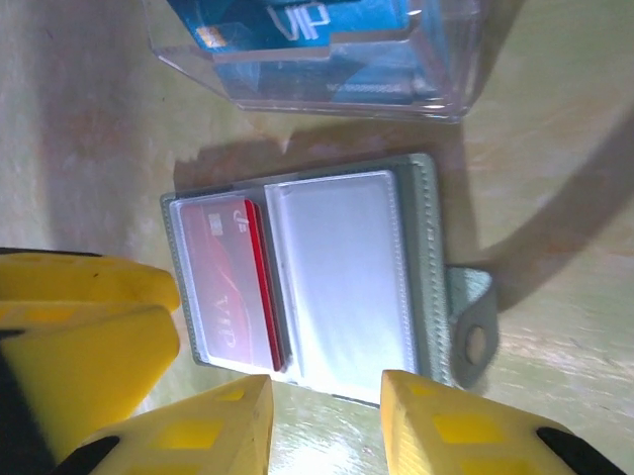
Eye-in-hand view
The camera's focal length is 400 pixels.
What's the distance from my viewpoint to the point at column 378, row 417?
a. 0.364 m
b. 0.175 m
b
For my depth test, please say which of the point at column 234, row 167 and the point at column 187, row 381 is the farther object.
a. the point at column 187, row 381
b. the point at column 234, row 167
a
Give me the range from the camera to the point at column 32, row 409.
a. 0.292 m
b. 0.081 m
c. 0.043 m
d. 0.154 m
b
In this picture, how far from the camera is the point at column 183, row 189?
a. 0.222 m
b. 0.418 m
a
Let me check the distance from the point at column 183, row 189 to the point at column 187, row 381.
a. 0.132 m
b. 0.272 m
a
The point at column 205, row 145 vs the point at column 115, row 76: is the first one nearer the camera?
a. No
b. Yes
b
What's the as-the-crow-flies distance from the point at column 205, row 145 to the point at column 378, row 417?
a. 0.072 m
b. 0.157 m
b
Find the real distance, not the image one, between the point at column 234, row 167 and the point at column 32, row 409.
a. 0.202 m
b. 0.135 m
b
